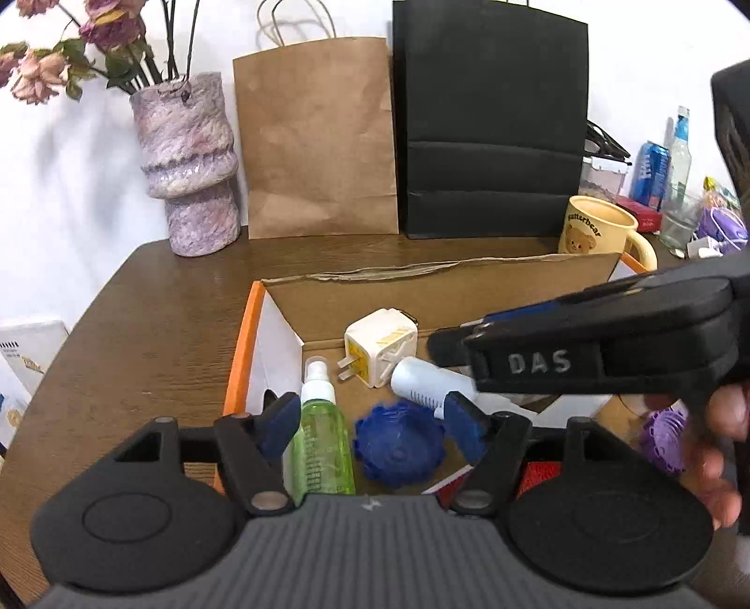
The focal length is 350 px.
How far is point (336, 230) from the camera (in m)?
0.458
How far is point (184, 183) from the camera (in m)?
0.361
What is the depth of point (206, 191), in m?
0.395
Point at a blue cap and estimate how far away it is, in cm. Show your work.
Location: (399, 449)
Endpoints: (353, 450), (443, 438)
Size in the image = √((443 − 353)² + (450 − 438)²) = 91 px
True size ≈ 5.2 cm
Distance from the camera = focal length × true size ÷ size in the image = 350 × 5.2 ÷ 91 = 20.0 cm
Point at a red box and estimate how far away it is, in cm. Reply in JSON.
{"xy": [649, 219], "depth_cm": 47.0}
